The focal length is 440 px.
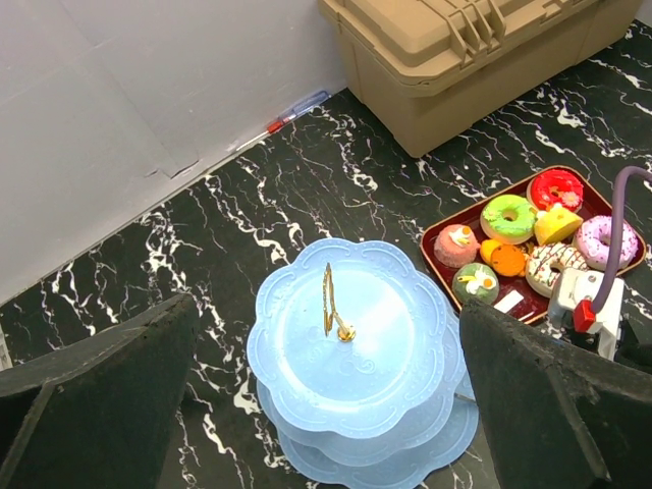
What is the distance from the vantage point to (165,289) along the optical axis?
2.084 feet

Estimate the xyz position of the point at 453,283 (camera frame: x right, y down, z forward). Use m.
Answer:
(0.158, 0.048, 0.540)

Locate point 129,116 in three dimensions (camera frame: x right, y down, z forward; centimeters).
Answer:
(-27.3, -17.8, 61.7)

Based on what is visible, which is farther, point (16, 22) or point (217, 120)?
point (217, 120)

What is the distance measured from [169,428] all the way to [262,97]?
25.84 inches

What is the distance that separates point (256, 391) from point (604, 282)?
40.0 cm

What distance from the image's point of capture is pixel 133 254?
674 mm

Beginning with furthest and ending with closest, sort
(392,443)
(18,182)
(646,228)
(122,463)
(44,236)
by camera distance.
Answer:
(44,236)
(18,182)
(646,228)
(392,443)
(122,463)

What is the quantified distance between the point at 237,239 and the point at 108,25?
1.023 ft

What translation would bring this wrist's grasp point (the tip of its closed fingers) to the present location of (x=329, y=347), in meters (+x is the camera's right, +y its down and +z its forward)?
(0.002, 0.062, 0.195)

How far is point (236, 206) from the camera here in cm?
68.1

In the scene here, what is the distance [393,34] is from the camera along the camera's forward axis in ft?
1.62

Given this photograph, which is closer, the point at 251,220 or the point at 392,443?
the point at 392,443

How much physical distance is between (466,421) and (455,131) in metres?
0.40

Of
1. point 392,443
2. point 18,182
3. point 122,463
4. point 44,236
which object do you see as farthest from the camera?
point 44,236

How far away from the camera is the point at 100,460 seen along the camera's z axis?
0.09 m

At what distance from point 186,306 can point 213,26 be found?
21.98 inches

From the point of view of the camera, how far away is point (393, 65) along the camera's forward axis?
0.50m

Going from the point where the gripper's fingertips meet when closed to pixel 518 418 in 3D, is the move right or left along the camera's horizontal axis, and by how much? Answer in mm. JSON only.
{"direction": "right", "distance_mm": 44}

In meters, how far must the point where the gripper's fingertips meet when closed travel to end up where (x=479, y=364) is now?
0.05

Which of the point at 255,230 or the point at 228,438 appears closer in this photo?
the point at 228,438

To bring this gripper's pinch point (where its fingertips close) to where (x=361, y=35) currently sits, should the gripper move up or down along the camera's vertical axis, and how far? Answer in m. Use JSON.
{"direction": "up", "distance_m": 0.276}

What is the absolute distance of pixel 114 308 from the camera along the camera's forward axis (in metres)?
0.64

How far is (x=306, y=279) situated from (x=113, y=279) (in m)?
0.42

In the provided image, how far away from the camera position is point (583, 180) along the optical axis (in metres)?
0.58

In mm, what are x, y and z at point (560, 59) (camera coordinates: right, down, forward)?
(348, -274, 642)

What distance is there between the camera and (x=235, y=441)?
0.52m
